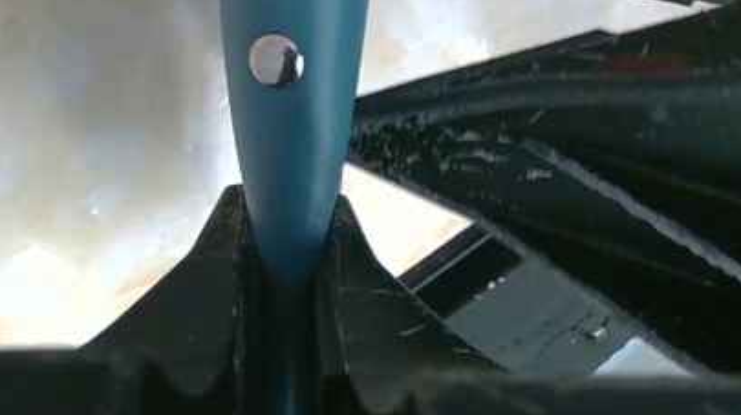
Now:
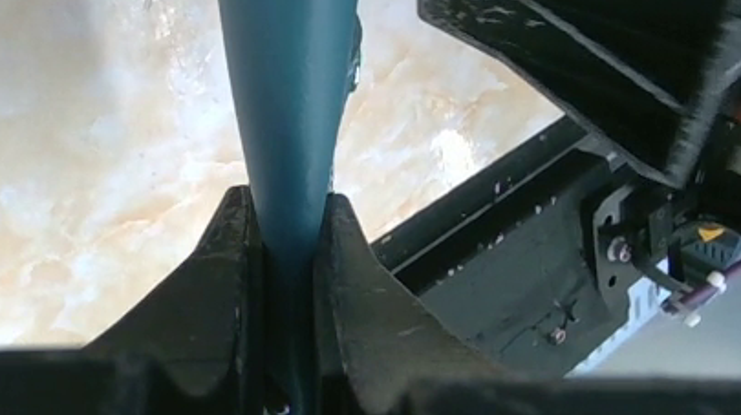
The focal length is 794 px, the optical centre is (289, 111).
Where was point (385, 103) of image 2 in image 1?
hidden
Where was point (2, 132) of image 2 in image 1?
out of view
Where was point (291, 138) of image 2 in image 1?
moved
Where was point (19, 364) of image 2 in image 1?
on the gripper
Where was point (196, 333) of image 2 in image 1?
on the gripper
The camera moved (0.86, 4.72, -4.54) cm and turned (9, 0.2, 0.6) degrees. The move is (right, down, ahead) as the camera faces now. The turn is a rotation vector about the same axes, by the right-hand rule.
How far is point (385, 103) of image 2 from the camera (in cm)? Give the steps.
In image 1: hidden, so can't triangulate
Depth by eye ≈ 29.6 cm
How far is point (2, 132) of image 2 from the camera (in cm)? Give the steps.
In image 1: out of view, so can't triangulate
Depth by eye ≈ 22.0 cm
